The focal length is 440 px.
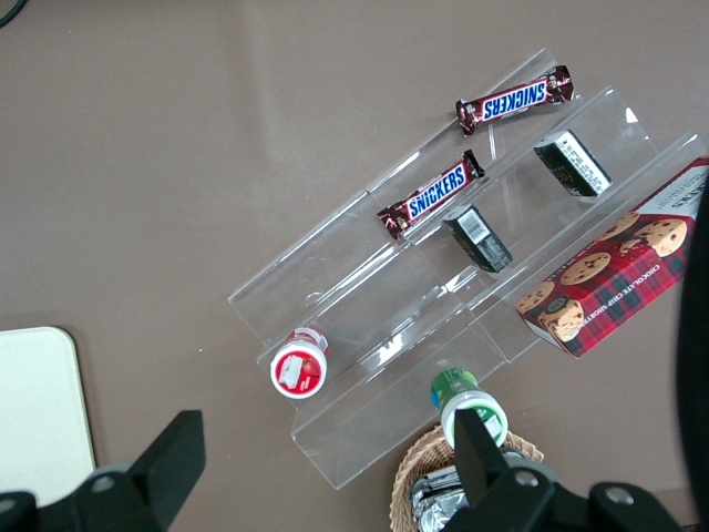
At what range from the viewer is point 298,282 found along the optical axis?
580mm

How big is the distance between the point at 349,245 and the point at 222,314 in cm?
19.3

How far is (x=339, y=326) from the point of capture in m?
0.59

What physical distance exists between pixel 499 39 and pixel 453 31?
59 millimetres

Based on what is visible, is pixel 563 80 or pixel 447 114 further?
pixel 447 114

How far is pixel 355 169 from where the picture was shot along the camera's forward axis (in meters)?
0.57

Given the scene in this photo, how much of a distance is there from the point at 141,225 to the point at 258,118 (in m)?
0.21

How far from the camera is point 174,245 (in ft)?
1.89

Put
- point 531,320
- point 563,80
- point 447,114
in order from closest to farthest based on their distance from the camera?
point 531,320, point 563,80, point 447,114

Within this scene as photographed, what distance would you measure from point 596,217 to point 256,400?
1.606 ft

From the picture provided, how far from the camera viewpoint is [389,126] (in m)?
0.57

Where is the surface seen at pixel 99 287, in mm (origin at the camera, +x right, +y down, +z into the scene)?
(-344, 33, 580)

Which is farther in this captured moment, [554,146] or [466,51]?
[466,51]

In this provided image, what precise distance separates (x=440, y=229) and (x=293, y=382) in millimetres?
274

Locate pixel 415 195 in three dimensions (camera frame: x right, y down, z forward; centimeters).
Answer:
(6.2, -7.7, 50.1)

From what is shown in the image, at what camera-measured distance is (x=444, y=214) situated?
501 millimetres

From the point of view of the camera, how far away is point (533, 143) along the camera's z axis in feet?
1.59

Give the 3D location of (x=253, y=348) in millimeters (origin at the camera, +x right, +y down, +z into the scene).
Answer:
(-146, 116, 591)

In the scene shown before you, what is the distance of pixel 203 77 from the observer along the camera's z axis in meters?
0.56

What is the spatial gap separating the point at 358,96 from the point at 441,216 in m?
0.19

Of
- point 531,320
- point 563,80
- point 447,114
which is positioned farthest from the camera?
point 447,114

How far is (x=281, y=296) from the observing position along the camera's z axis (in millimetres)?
582

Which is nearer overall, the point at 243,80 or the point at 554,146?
the point at 554,146
